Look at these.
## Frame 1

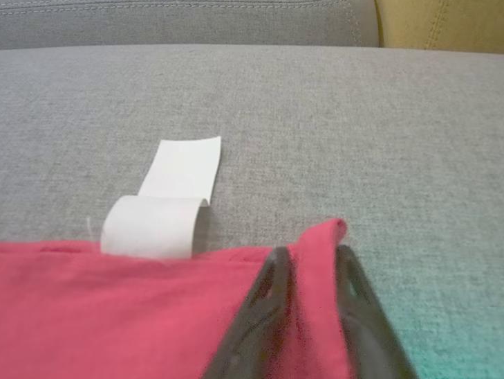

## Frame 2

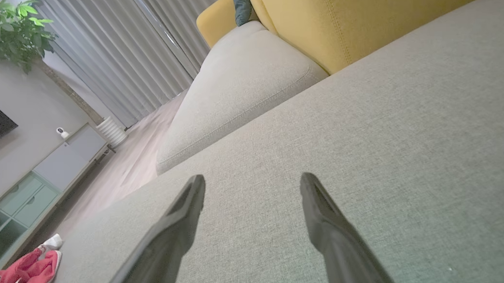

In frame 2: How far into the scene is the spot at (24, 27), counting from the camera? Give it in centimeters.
259.8 cm
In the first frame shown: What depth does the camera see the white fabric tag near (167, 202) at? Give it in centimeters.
11.3 cm
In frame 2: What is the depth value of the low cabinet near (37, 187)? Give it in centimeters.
198.1 cm
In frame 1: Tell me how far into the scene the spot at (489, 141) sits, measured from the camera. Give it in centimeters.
13.9 cm
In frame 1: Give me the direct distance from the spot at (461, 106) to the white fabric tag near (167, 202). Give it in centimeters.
14.5 cm
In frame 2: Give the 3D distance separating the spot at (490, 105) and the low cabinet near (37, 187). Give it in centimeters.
277.0 cm
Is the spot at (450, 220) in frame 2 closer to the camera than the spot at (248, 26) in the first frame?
yes
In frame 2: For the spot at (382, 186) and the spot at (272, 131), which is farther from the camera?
the spot at (272, 131)
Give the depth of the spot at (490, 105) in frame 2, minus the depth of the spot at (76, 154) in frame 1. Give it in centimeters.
3.8 cm
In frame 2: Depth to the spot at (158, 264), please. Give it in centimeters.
6.5 cm
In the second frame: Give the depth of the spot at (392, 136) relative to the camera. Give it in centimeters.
21.2 cm
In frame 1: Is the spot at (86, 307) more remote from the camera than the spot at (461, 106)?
no
